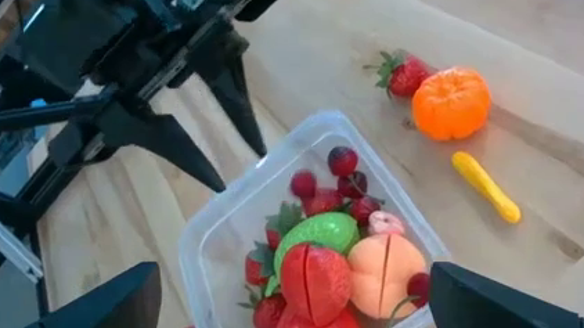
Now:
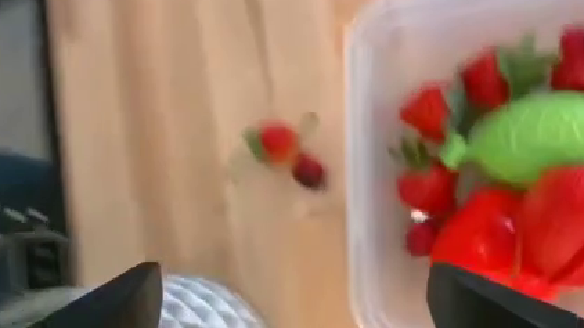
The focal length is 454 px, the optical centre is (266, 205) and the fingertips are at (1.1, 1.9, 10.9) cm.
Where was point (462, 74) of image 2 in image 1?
[263, 241]
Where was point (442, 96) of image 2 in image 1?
[251, 259]
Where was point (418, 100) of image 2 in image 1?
[246, 269]
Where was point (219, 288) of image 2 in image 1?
out of view
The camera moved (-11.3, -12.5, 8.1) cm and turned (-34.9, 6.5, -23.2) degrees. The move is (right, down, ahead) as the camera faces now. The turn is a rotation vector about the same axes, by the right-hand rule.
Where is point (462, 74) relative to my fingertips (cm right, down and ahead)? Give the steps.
Same point in image 1: (263, 241)
Lens distortion: small
Corrected for the turn = (263, 241) rotated by (34.9, -6.5, 23.2) degrees = (254, -70)
Parallax in x = 254 - 462 = -208 px
Pixels from centre = 254 - 266 = -12 px
Depth = (focal length × move right - pixels from centre × move ahead) / parallax = (454 × (-11.3) - (-12) × 8.1) / (-208) = (-5130.2 - (-97.2)) / (-208) = -5033 / (-208) = 24.2 cm
Right of the camera ≈ 10.6 cm
Down from the camera ≈ -7.0 cm
Offset = (right, down, depth) - fingertips = (10.6, -7.0, 24.2) - (1.1, 1.9, 10.9) = (9.5, -8.9, 13.3) cm
Between the fingers? no
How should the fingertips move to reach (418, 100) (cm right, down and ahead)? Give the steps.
Same point in image 1: (246, 269)
Lens distortion: small
Corrected for the turn = (246, 269) rotated by (34.9, -6.5, 23.2) degrees = (224, -46)
Parallax in x = 224 - 418 = -194 px
Pixels from centre = 224 - 266 = -42 px
Depth = (focal length × move right - pixels from centre × move ahead) / parallax = (454 × (-11.3) - (-42) × 8.1) / (-194) = (-5130.2 - (-340.2)) / (-194) = -4790 / (-194) = 24.7 cm
Right of the camera = (x - centre x) × depth / focal length = (418 - 266) × 24.7 / 454 = 8.3 cm
Down from the camera = (y - centre y) × depth / focal length = (100 - 205) × 24.7 / 454 = -5.7 cm
Offset = (right, down, depth) - fingertips = (8.3, -5.7, 24.7) - (1.1, 1.9, 10.9) = (7.2, -7.6, 13.8) cm
Between the fingers? no
